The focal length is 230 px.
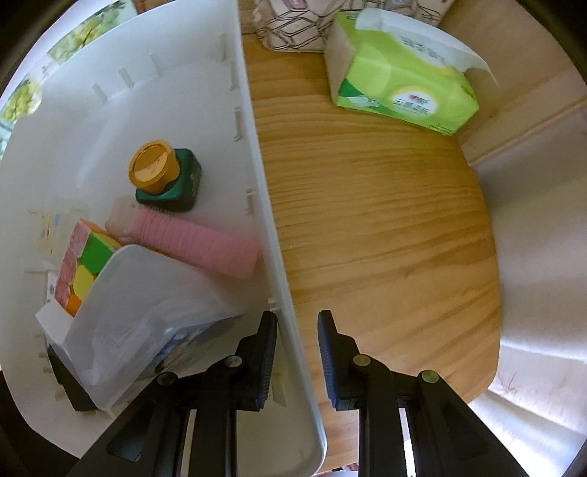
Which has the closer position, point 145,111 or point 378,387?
point 378,387

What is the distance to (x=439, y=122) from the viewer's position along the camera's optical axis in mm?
156

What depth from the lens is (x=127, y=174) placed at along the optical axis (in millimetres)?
136

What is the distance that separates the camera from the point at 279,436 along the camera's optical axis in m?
0.130

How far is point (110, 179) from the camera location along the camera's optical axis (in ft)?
0.437

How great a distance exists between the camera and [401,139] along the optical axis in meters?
0.169

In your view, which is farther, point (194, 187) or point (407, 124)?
point (407, 124)

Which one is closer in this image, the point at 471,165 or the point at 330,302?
the point at 330,302

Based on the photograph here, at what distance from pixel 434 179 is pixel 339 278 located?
5.12 inches

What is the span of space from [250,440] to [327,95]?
0.960 ft

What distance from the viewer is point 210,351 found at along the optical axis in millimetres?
137

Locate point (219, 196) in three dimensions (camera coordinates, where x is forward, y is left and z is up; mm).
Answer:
(143, 53, 42)

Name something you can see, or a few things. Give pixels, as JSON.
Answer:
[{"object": "bin", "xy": [279, 294]}]

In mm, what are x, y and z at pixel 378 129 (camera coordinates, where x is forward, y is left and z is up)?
(167, -71, 114)

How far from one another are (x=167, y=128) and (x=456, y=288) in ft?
0.940

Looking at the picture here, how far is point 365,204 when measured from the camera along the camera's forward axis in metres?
0.160

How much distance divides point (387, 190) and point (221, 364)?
0.535 feet

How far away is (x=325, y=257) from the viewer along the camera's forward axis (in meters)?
0.154
